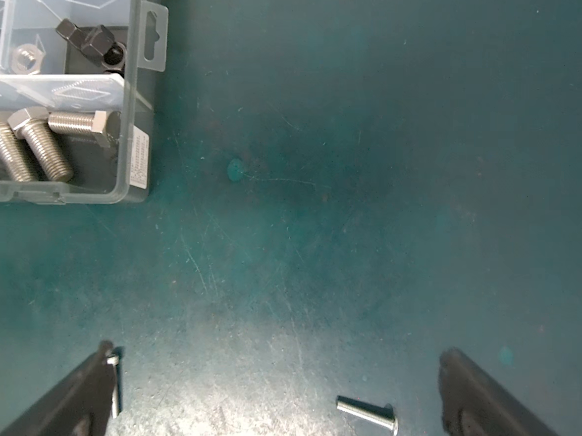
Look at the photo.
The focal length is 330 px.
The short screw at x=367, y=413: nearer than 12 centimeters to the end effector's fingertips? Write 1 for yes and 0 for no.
0

